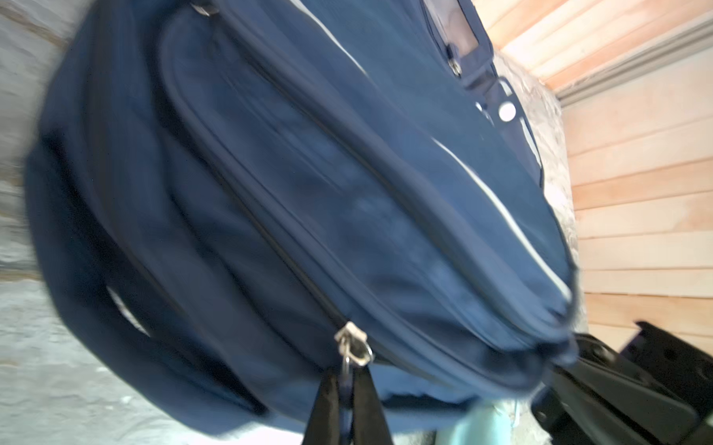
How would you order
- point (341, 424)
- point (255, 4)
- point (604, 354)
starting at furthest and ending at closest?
point (604, 354) → point (255, 4) → point (341, 424)

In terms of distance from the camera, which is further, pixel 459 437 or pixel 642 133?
pixel 642 133

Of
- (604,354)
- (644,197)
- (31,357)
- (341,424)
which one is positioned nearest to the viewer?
(341,424)

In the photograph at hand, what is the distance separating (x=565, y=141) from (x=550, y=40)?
27.0cm

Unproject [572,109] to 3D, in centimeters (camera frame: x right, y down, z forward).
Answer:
(53.7, -26.3, 68.8)

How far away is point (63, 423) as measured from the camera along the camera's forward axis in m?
0.132

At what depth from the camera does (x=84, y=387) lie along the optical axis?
0.455 ft

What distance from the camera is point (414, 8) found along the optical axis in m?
0.200

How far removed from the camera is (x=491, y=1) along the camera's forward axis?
0.436 metres

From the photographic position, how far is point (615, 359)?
17.2 cm

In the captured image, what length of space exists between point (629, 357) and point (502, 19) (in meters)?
0.503

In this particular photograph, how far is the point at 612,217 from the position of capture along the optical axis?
62.6cm

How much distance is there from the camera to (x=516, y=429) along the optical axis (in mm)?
380

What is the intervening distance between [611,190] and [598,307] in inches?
9.98

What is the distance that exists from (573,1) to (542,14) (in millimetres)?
41

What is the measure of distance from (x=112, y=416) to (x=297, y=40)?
211 millimetres

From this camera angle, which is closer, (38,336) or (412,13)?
(38,336)

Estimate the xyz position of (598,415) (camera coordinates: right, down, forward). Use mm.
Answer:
(125, 93, 141)

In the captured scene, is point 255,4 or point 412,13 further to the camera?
point 412,13

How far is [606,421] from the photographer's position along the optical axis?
0.459 feet

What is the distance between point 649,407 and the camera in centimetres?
13.8

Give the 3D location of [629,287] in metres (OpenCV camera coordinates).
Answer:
(0.592, 0.132, 0.601)

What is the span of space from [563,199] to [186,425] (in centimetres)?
71.3
